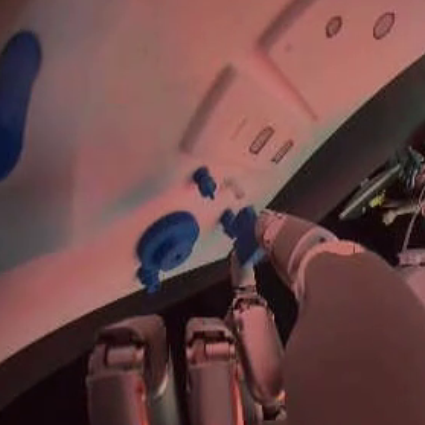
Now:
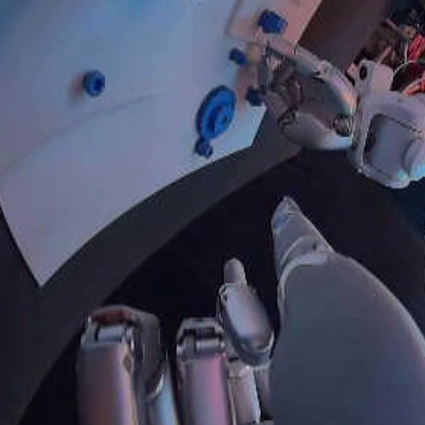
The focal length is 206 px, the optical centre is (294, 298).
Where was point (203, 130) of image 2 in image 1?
[145, 262]
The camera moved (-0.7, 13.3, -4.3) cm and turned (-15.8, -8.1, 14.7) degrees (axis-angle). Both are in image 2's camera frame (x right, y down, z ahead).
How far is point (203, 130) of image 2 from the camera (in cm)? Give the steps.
Same point in image 1: (145, 262)
Lens distortion: too large to triangulate
Depth ≈ 21.3 cm
